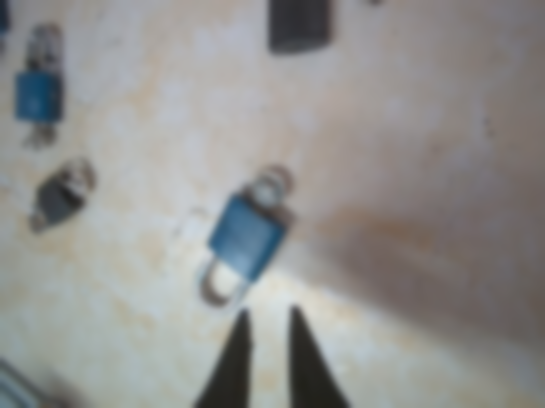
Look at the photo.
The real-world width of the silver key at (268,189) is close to 2.2 cm.
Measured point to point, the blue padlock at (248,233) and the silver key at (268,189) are 2.6 cm apart.
